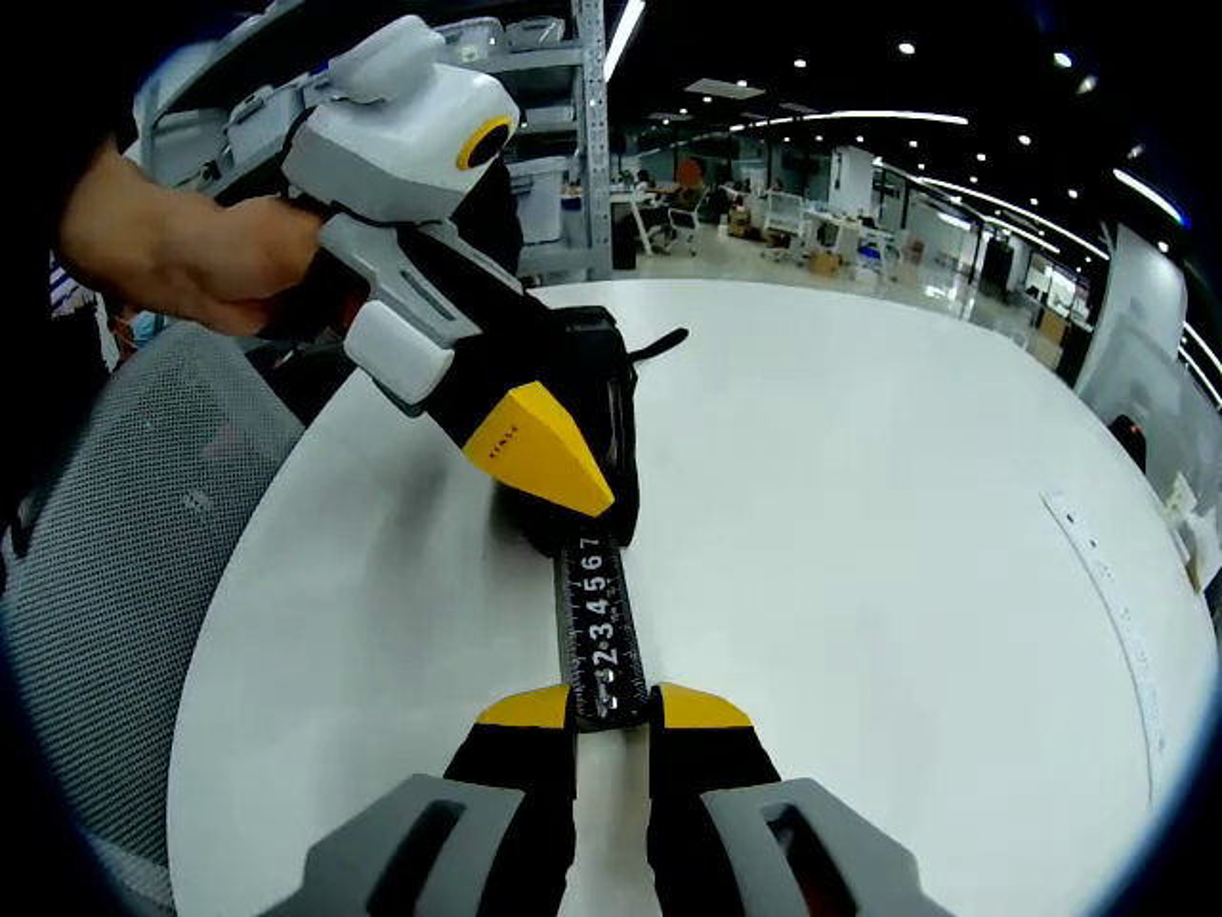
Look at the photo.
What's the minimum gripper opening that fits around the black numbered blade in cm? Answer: 2.3 cm.
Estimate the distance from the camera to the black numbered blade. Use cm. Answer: 11.9 cm.
